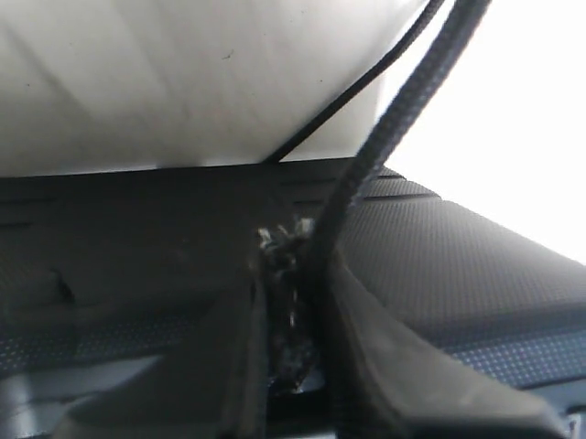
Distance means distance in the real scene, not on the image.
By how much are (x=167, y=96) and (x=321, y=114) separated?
91 millimetres

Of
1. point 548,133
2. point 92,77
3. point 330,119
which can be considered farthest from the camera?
point 548,133

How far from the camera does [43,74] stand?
211 mm

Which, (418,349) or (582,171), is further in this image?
(582,171)

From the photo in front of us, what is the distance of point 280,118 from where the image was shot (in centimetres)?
26.8

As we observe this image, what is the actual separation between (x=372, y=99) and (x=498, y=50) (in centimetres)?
7.5

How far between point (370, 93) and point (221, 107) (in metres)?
0.088

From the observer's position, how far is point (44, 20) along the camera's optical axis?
190 millimetres

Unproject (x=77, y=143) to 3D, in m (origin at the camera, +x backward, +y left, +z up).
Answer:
(-0.250, 0.118, 0.031)

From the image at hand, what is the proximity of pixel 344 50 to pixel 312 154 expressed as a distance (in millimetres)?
82

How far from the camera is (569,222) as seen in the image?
0.497 metres

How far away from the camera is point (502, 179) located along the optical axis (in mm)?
385

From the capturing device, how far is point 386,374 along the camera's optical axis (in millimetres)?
67

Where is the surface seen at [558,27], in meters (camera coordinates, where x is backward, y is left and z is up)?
(-0.255, -0.150, 0.096)

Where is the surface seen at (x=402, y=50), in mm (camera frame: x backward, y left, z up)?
(-245, -60, 80)

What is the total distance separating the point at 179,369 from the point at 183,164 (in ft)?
0.737

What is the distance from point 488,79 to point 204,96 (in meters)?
0.172

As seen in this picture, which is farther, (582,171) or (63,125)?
(582,171)

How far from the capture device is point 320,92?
0.257 m

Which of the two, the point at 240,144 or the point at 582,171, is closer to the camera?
the point at 240,144

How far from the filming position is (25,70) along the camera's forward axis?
0.680 feet

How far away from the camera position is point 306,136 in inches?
11.22

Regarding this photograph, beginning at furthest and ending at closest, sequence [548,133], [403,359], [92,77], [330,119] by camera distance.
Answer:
[548,133]
[330,119]
[92,77]
[403,359]
